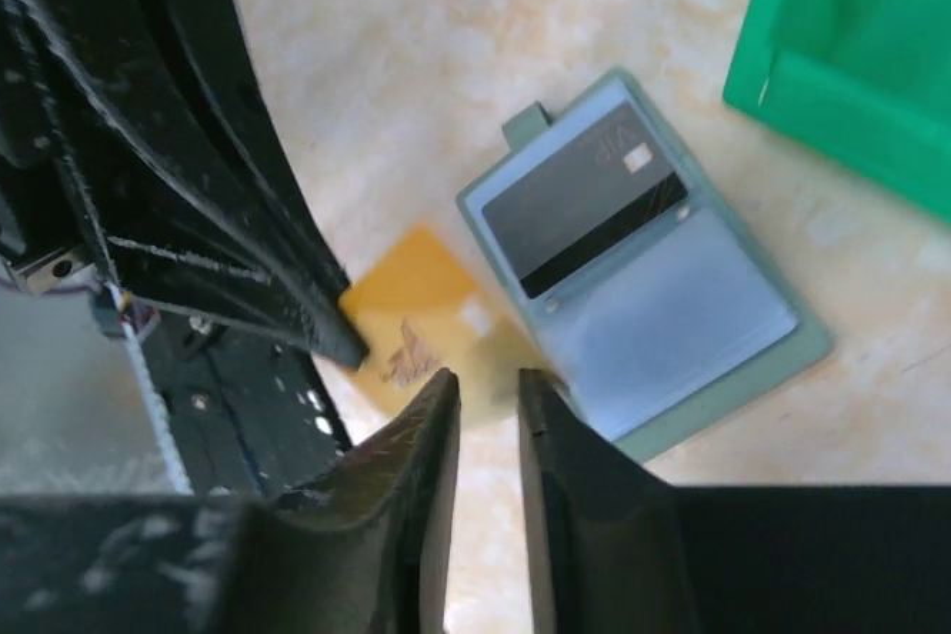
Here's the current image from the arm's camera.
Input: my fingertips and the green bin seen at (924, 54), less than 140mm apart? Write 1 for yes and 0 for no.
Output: 0
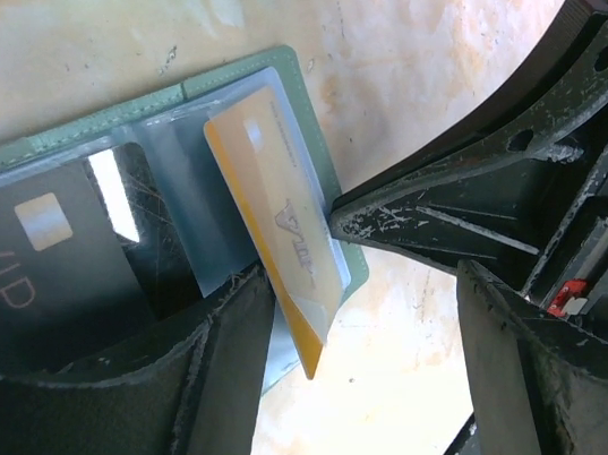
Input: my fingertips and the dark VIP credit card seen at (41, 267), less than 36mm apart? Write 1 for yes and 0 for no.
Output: 0
